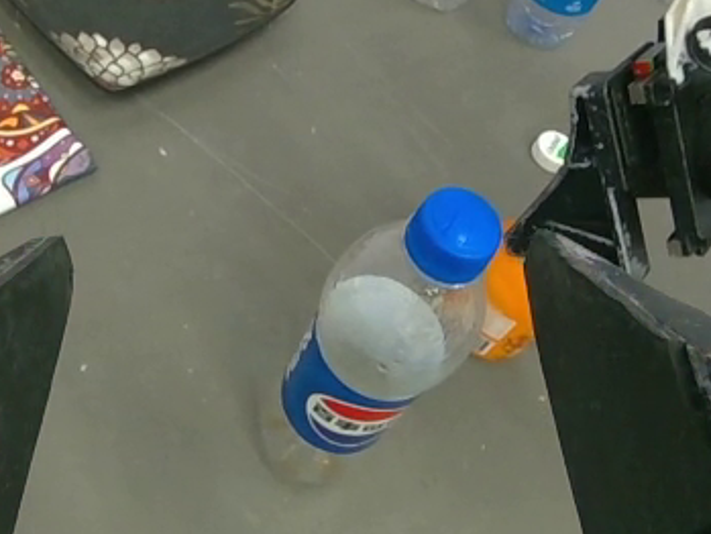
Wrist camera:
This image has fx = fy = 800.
Would the horizontal pixel coordinate of the centre be larger than that of the shared orange bottle located at column 508, row 325? -> No
If the blue cap located at column 453, row 231 is the target, is a leftward correction in the camera view the wrong move? -> Yes
Viewing the camera frame through a mirror by mistake, on which side of the gripper would the blue cap located at column 453, row 231 seem to be, left or right? -> Left
